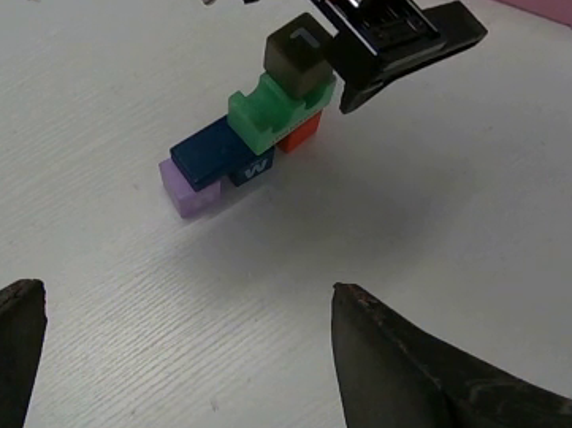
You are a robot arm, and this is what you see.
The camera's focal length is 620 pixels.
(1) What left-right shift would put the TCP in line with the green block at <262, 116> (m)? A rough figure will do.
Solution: 0.04 right
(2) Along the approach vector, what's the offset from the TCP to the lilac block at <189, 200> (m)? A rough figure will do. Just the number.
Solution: 0.18
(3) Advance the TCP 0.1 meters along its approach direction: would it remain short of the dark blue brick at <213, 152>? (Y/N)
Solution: Y
